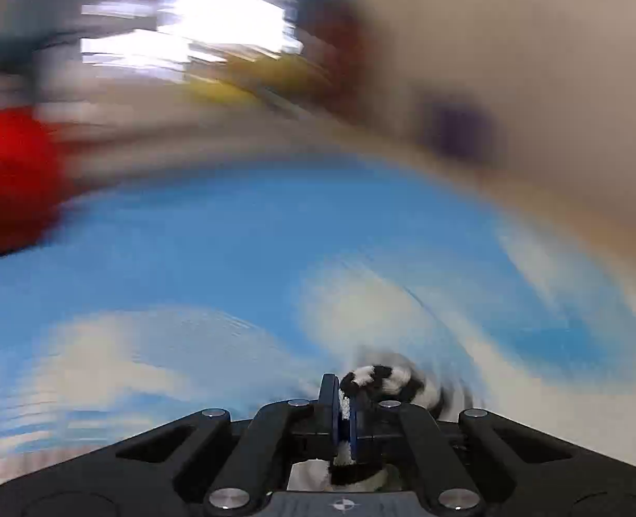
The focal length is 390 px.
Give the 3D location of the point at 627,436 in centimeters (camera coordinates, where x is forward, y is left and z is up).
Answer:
(20.9, -24.0, -13.4)

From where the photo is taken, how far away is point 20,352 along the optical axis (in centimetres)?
30.7

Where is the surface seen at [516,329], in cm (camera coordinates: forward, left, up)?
(34.9, -19.7, -6.9)

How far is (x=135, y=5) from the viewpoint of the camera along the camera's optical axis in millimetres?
1483

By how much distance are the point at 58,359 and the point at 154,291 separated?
0.143 m

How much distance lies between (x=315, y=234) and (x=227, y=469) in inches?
20.26

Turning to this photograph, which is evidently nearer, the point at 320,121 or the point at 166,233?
the point at 166,233

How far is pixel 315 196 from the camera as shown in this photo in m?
0.753

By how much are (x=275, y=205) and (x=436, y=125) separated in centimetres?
72.7

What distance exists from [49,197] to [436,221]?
2.218ft

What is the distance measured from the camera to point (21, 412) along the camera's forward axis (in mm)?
237

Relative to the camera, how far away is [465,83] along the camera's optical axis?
1.058 meters

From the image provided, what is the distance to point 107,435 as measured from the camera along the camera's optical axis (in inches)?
9.06

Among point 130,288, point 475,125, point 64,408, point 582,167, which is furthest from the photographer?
point 475,125

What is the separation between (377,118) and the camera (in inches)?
52.19

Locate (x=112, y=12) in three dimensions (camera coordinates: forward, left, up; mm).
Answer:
(1449, 1030, 1234)

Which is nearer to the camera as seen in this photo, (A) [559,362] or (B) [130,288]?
(A) [559,362]

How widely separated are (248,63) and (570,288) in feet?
3.791

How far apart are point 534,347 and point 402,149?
862 mm

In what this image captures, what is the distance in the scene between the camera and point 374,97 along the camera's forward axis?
1293mm

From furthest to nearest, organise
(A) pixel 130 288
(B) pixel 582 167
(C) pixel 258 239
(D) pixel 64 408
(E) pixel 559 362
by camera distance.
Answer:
1. (B) pixel 582 167
2. (C) pixel 258 239
3. (A) pixel 130 288
4. (E) pixel 559 362
5. (D) pixel 64 408

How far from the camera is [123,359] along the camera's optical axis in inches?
12.26
